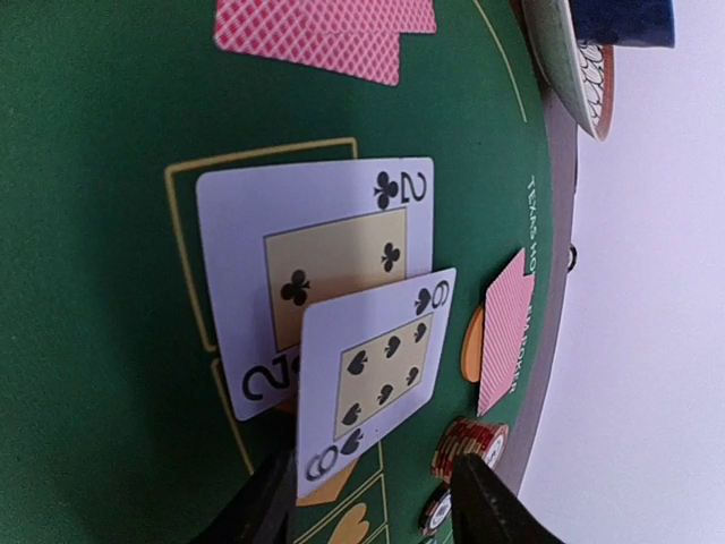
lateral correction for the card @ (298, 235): Left
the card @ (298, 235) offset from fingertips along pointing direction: 1.1 in
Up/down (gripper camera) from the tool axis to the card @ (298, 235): Up
